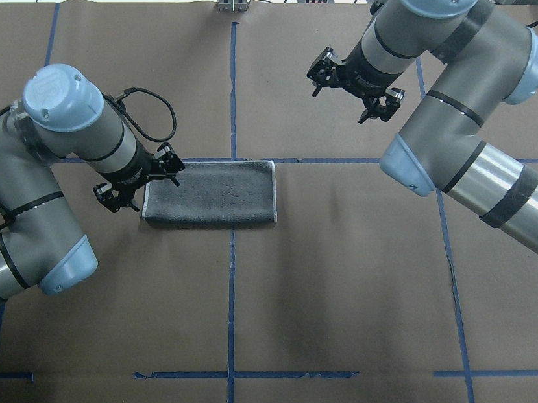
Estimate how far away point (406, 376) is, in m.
0.759
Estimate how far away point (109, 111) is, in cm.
56.1
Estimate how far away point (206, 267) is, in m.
0.821
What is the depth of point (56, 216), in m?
0.546
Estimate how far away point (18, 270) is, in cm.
53.0
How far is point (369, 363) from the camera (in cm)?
76.4
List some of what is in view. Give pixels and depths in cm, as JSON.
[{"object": "pink towel white edge", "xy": [210, 191], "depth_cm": 86.2}]
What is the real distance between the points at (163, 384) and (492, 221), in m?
0.550
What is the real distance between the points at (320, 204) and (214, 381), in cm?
37.2
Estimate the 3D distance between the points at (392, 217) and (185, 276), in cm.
40.3
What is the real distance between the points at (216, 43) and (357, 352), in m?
0.698
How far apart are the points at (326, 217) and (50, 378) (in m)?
0.555
